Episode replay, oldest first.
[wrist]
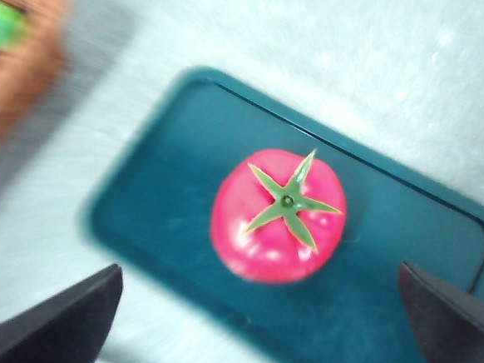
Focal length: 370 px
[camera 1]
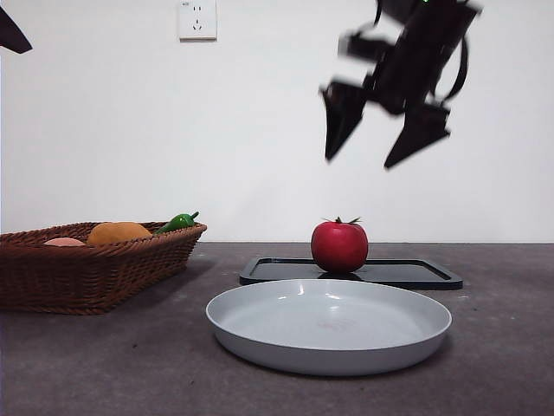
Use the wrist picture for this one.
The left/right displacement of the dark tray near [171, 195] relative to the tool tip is 6.6 cm to the left.
